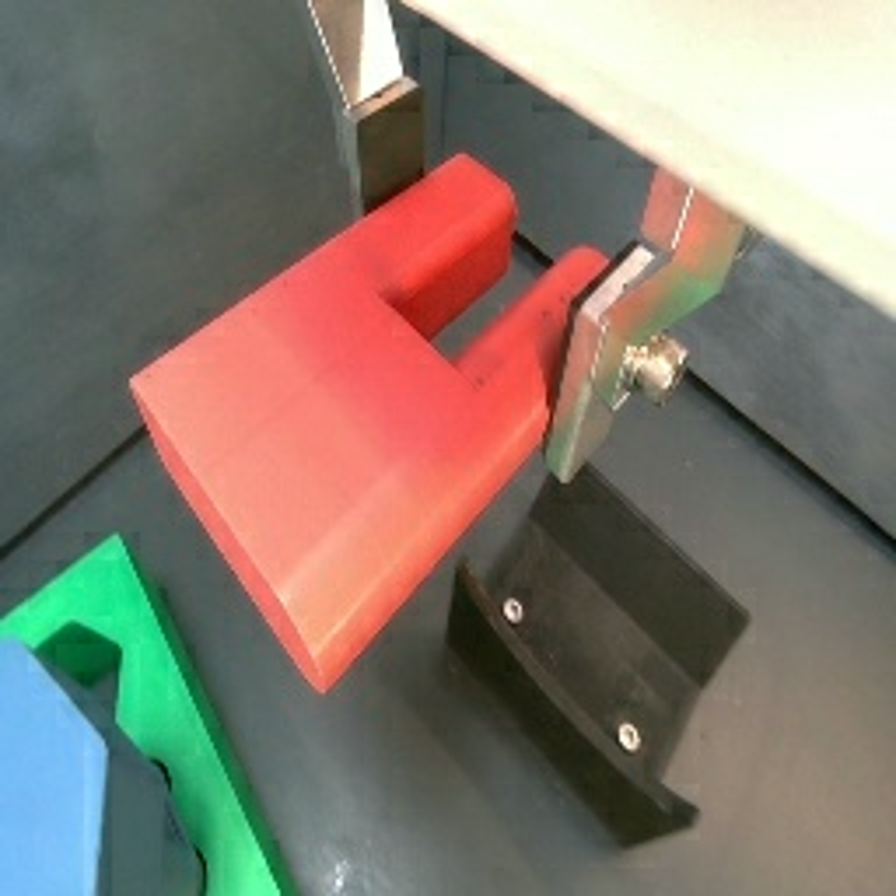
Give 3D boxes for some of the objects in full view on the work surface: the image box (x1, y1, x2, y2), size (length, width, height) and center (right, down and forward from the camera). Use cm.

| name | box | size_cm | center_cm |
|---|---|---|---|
| black plastic holder | [448, 469, 749, 844] | [11.7, 10.8, 6.7] | [7.8, 6.7, 28.3] |

